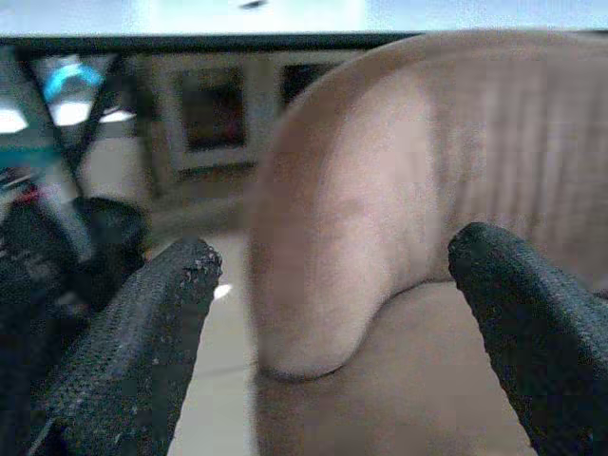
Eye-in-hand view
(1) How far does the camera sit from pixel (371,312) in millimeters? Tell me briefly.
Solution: I'd say 560 millimetres.
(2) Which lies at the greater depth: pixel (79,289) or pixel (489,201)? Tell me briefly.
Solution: Looks like pixel (79,289).
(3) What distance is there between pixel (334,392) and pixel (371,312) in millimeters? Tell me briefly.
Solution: Around 122 millimetres, point to point.
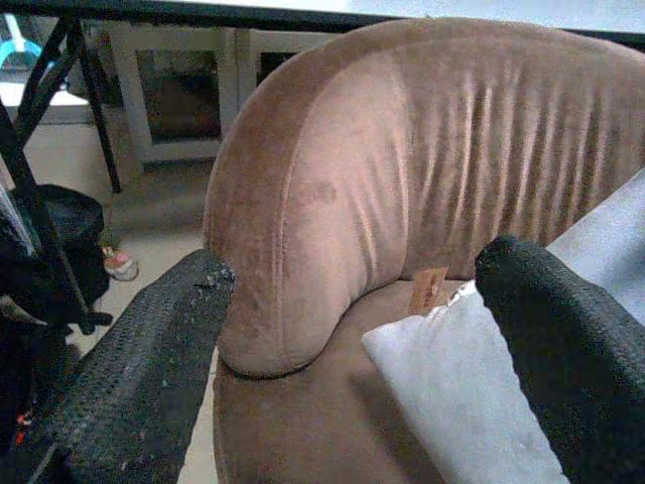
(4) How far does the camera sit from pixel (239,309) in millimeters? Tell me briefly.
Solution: I'd say 438 millimetres.
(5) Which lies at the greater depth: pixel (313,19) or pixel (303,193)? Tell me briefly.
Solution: Looks like pixel (313,19).
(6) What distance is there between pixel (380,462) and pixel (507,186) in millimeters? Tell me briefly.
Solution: Around 436 millimetres, point to point.
